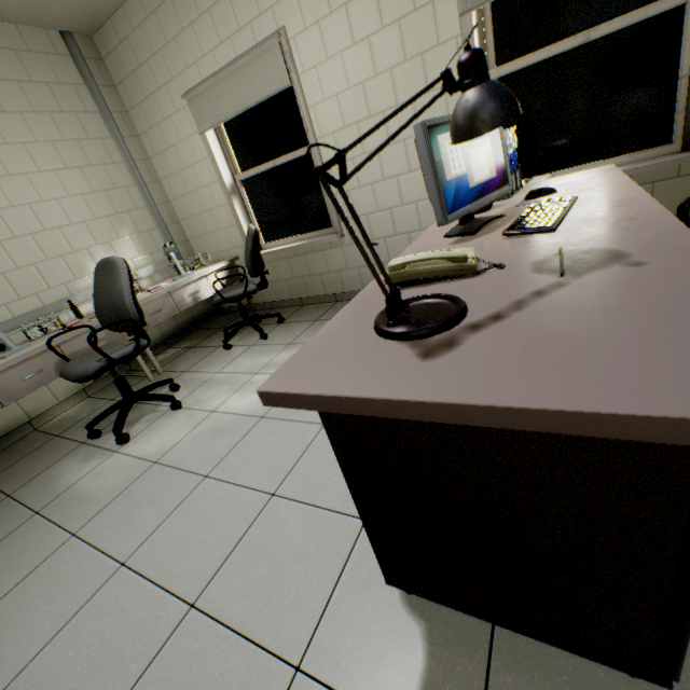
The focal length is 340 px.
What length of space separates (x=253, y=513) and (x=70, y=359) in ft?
6.95

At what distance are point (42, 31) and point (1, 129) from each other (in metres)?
1.16

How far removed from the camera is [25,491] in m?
2.32

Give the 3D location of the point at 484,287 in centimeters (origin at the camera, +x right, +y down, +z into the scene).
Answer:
(35, -14, 85)

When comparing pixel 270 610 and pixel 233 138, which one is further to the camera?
pixel 233 138

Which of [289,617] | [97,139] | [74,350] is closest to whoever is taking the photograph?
[289,617]

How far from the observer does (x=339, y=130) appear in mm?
3078

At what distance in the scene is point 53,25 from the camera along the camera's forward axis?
131 inches

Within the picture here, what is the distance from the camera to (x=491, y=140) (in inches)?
54.9

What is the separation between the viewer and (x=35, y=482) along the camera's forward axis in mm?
2385

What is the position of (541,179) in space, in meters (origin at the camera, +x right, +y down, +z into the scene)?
(1.23, -1.03, 2.16)

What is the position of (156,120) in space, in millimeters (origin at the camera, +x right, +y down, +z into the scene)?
(-2123, -2536, 3893)

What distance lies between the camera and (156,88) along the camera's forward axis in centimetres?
369

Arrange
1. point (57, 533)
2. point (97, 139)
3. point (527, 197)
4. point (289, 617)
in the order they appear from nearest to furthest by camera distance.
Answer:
point (289, 617), point (527, 197), point (57, 533), point (97, 139)

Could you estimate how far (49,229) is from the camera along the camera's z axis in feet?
11.0

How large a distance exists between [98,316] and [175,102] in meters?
2.53

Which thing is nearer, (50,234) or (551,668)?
(551,668)

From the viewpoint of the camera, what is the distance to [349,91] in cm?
288

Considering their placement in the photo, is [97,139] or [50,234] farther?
[97,139]

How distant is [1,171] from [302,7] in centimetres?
297

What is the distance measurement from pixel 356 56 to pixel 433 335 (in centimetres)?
305

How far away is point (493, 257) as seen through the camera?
1038mm

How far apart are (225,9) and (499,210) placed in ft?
10.5
